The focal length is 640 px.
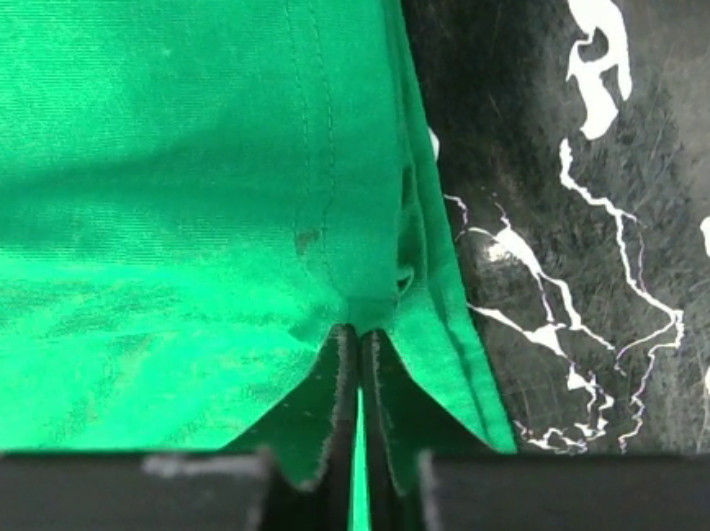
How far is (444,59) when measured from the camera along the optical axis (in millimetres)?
142

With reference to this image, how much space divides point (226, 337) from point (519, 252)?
7.8cm

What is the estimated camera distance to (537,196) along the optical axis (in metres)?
0.158

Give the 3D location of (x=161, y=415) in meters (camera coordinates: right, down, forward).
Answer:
(-0.052, 0.040, 0.171)

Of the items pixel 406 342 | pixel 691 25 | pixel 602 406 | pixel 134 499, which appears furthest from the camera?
pixel 602 406

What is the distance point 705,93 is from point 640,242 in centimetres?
4.0

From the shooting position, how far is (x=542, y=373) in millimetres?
190

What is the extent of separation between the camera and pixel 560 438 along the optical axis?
0.204 metres

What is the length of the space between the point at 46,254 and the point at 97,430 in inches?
2.14

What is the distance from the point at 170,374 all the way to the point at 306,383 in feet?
0.228

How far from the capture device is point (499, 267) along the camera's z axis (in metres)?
0.170

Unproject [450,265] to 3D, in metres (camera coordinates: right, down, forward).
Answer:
(0.025, 0.000, 0.166)

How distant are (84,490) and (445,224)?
0.440ft

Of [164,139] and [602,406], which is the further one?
[602,406]

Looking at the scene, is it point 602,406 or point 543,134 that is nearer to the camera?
point 543,134

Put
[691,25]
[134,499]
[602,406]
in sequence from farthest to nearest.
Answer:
[602,406], [691,25], [134,499]

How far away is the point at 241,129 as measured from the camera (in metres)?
0.138

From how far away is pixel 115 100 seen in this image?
0.135 m

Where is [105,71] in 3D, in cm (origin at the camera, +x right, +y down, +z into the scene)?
(-5.2, -4.0, 13.2)

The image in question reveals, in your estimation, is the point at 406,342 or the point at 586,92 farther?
the point at 406,342

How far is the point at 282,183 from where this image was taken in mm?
141

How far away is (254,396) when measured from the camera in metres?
0.171

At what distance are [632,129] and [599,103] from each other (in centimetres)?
1.1
